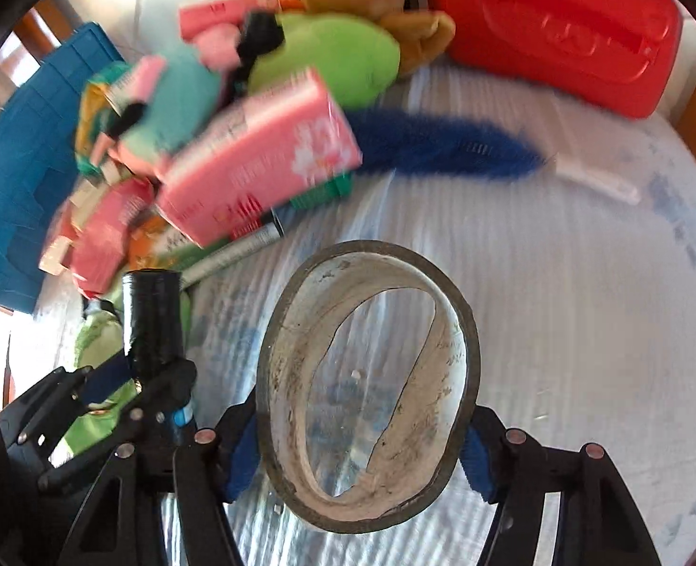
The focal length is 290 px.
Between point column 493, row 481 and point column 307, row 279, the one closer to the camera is point column 493, row 481.
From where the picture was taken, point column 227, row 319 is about 19.5cm away.
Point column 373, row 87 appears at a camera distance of 20.7cm.
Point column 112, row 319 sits 20.2cm from the camera.
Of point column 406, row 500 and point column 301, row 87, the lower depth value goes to point column 406, row 500.
